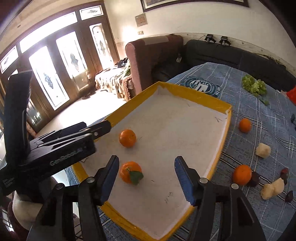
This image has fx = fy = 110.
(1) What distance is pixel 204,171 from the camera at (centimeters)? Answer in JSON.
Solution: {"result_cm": 16.8}
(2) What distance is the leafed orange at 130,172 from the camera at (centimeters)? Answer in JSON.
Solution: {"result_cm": 16.5}
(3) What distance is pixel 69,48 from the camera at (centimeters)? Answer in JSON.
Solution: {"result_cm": 172.3}
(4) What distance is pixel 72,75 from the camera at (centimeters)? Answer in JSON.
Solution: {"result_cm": 214.7}
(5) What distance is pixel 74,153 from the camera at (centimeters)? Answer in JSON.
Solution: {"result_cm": 8.5}
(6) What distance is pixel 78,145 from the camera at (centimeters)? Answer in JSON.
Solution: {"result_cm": 8.9}
